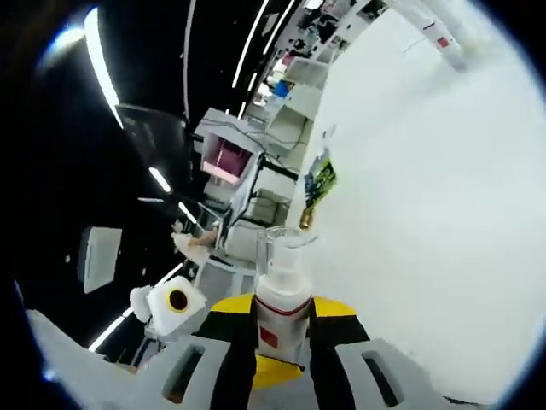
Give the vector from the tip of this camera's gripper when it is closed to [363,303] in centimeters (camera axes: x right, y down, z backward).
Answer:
(8.4, 5.3, -5.6)

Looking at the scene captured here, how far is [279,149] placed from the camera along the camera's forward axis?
13.365ft

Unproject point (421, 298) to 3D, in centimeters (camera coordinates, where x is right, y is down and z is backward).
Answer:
(13.1, 8.1, -12.1)

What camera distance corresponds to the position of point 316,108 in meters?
2.407

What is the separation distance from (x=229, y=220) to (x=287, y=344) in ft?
2.538

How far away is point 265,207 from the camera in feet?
7.890

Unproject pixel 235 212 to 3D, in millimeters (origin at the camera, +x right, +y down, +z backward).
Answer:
(-196, -7, -723)

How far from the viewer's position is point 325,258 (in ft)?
0.959

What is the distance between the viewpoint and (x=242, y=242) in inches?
65.86

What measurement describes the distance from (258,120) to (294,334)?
13.978ft

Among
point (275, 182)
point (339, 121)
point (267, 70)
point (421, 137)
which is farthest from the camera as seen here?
point (267, 70)

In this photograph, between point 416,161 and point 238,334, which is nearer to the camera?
point 238,334

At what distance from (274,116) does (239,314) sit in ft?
11.420

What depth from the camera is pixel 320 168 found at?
16.86 inches

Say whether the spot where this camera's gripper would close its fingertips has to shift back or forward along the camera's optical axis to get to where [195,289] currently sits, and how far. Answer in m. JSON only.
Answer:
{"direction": "forward", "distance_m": 0.041}

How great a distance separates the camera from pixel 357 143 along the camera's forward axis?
1.053ft

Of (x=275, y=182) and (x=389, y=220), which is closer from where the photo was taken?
(x=389, y=220)

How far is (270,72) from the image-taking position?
403.1 cm

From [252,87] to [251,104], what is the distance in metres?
0.563

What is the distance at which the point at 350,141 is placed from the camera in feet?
1.137

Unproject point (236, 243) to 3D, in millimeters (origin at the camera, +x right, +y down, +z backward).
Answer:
(-443, 274, -1648)

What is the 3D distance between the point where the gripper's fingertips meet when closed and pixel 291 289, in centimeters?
3.9

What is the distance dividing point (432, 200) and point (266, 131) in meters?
3.650

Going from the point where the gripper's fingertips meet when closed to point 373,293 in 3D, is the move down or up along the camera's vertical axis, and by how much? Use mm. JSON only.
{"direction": "down", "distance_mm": 38}

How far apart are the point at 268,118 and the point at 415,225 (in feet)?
11.755

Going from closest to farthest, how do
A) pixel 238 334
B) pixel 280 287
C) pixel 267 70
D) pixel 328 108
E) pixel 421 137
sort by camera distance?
1. pixel 238 334
2. pixel 280 287
3. pixel 421 137
4. pixel 328 108
5. pixel 267 70

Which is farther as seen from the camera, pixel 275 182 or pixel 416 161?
pixel 275 182
